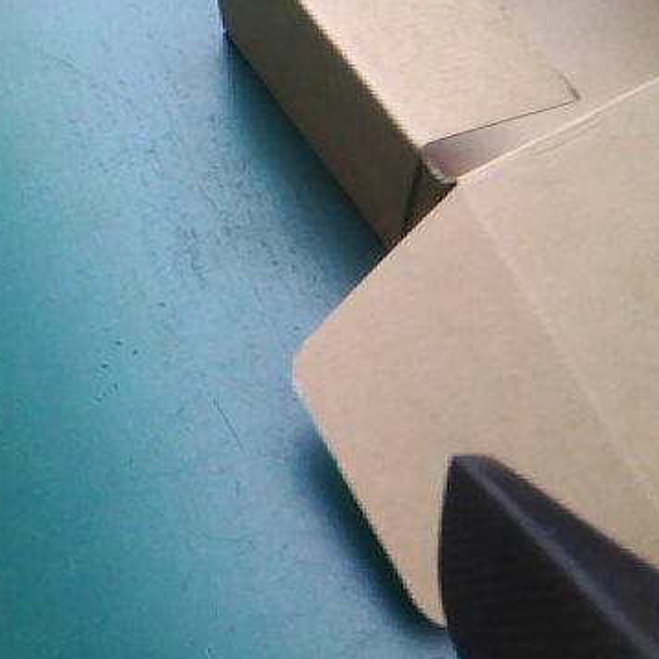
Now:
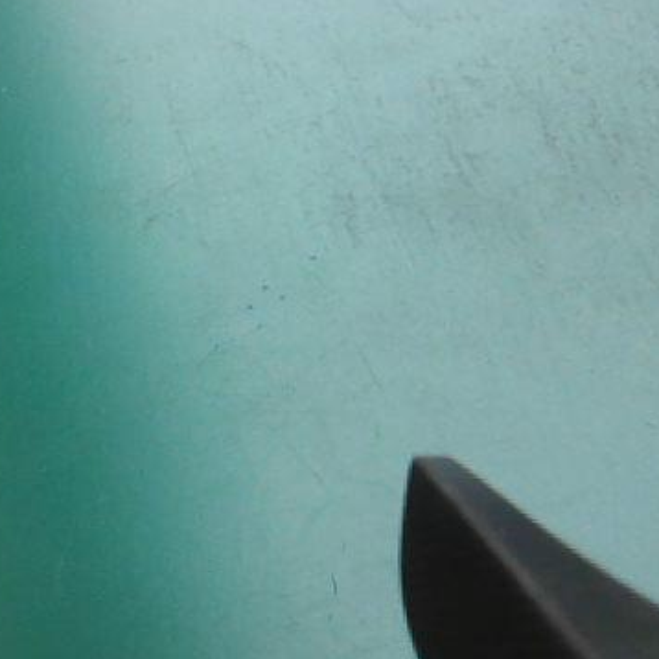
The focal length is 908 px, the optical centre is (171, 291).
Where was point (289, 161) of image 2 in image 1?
[129, 197]
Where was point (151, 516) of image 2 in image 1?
[30, 605]
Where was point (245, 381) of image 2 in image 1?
[108, 449]
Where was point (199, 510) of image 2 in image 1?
[76, 592]
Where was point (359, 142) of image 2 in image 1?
[196, 169]
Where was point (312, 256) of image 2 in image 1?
[160, 303]
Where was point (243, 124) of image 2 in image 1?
[78, 158]
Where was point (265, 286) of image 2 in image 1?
[118, 341]
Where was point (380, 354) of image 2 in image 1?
[234, 403]
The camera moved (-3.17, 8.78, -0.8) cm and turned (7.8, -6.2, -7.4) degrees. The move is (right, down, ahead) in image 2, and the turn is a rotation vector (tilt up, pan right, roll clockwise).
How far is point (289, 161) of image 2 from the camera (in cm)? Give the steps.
Same point in image 1: (129, 197)
Lens distortion: small
With the camera's turn undone = (129, 197) rotated by (-7.8, 6.2, 7.4) degrees = (232, 322)
Disparity in y = 322 - 161 = 161 px
Pixels from centre = 322 - 291 = 31 px
Depth = (focal length * move down - pixels from centre * move ahead) / disparity = (908 * 8.78 - 31 * (-0.8)) / 161 = (7972.24 - (-24.8)) / 161 = 7997.04 / 161 = 49.7 cm
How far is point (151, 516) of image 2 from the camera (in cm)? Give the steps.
Same point in image 1: (30, 605)
Lens distortion: small
With the camera's turn undone = (30, 605) rotated by (-7.8, 6.2, 7.4) degrees = (75, 730)
Disparity in y = 730 - 516 = 214 px
Pixels from centre = 730 - 291 = 439 px
Depth = (focal length * move down - pixels from centre * move ahead) / disparity = (908 * 8.78 - 439 * (-0.8)) / 214 = (7972.24 - (-351.2)) / 214 = 8323.44 / 214 = 38.9 cm
